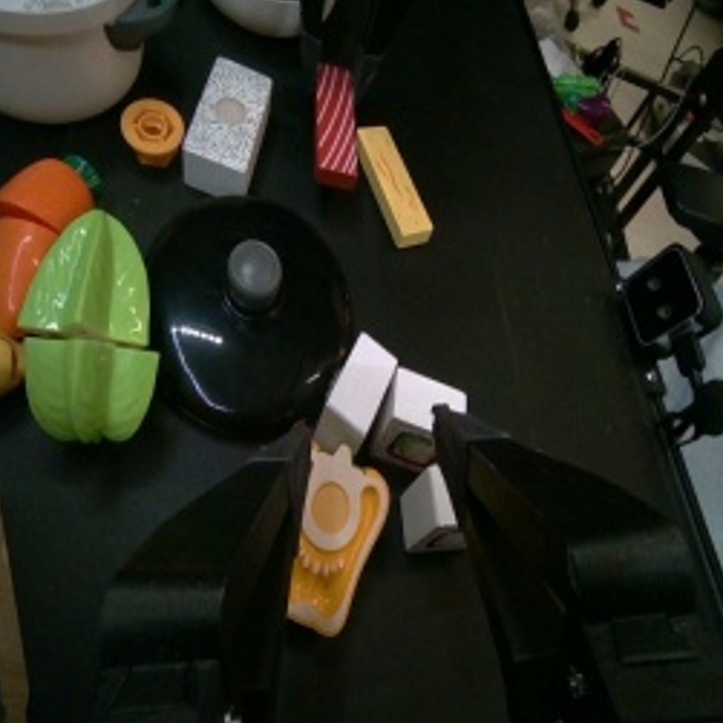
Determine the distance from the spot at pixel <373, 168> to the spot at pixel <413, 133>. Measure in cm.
7.2
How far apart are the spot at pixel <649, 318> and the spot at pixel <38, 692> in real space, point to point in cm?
43.0
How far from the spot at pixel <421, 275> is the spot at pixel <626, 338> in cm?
18.4
